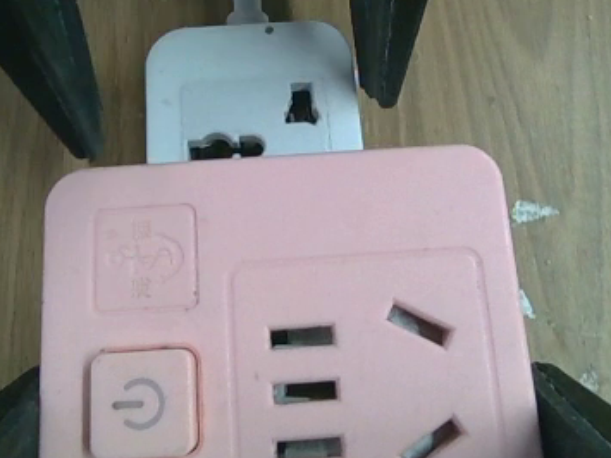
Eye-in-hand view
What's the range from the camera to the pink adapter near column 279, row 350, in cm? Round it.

8 centimeters

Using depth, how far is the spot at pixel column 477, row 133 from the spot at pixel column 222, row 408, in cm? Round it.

13 centimeters

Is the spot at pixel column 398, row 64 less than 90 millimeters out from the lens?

no

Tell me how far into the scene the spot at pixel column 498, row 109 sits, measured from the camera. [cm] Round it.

19 centimeters

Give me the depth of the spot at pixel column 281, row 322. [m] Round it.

0.08 meters

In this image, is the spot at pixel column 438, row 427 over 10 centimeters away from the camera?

no

